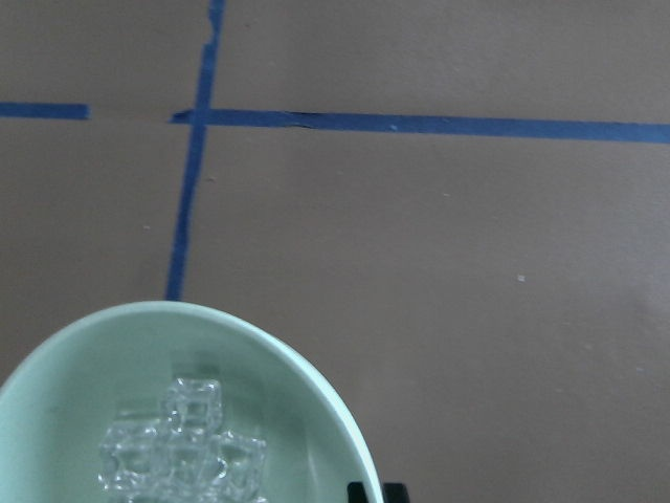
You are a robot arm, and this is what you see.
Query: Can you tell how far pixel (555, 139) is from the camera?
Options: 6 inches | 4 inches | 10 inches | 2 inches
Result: 10 inches
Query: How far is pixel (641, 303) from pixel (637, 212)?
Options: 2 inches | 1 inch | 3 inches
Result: 2 inches
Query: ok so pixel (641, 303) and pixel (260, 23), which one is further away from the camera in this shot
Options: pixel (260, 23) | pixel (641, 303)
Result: pixel (260, 23)
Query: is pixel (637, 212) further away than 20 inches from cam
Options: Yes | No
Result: No
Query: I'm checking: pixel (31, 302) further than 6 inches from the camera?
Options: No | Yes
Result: Yes
